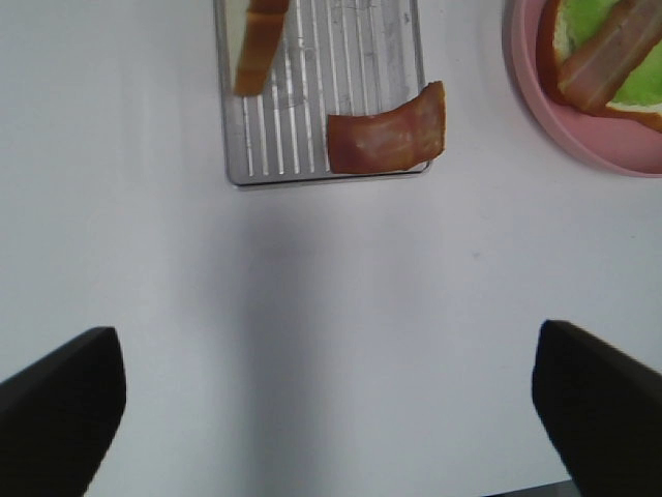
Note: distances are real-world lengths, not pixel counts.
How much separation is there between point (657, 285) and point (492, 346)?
0.151 metres

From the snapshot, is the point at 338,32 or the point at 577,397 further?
the point at 338,32

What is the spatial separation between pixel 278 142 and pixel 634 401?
1.003 ft

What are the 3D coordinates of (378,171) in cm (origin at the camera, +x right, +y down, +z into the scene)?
(3.6, -4.0, 37.3)

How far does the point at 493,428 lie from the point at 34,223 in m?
0.349

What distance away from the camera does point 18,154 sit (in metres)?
0.333

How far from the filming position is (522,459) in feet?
1.253

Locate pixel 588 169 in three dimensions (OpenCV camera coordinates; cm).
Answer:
(20.7, -4.5, 41.1)

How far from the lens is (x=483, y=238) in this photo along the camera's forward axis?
1.279ft

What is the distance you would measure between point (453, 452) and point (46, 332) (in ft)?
0.951

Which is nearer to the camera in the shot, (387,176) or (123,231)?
(123,231)

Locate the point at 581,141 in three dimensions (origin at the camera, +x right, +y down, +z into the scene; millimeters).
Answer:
(196, -66, 400)

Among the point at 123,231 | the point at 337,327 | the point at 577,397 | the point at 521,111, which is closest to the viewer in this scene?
the point at 577,397

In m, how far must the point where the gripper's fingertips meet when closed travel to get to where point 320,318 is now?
0.243

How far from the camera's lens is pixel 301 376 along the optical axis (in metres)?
0.355

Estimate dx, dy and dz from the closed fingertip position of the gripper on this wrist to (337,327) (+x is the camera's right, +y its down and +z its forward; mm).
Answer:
(6, 41, 242)

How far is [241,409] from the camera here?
1.135 feet

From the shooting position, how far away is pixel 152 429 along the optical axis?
13.17 inches

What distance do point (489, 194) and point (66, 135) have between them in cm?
30.3

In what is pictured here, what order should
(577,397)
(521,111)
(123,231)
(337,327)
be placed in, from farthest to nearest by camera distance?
(521,111) > (337,327) > (123,231) > (577,397)

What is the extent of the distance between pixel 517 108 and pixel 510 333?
0.175 meters

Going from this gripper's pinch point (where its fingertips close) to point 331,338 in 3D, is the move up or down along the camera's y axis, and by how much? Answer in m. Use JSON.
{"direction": "down", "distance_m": 0.048}

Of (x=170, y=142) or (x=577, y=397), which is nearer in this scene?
(x=577, y=397)

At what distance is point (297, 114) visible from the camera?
1.214ft

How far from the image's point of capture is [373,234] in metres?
0.374

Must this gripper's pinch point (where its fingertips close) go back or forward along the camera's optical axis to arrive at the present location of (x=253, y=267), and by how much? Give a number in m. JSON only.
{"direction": "forward", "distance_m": 0.234}

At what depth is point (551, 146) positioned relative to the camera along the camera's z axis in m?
0.407
